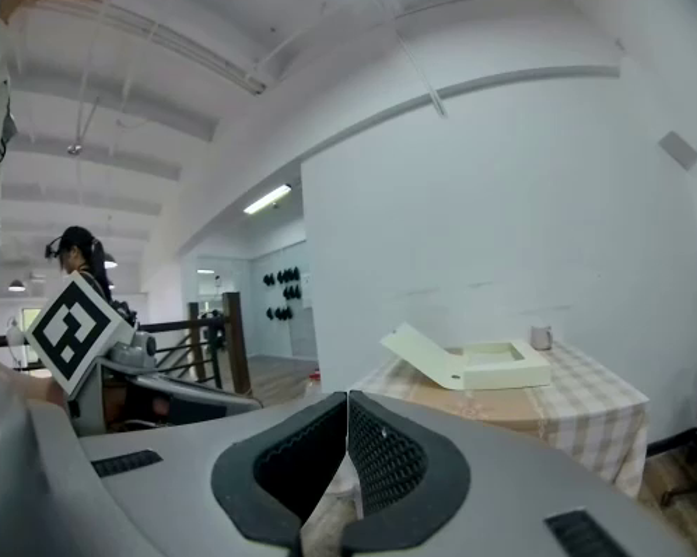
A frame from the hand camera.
Operator: How far into the scene is the spot at pixel (210, 220), counting from the camera?
Robot: around 2.27 m
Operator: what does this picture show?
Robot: a wide-angle view from a gripper in a white-walled room, with a pale box and a cup on a checkered tablecloth to the right and a person with a ponytail near a black and white marker on the left.
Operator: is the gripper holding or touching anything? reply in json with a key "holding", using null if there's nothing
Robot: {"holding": null}
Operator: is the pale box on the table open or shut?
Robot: it's open
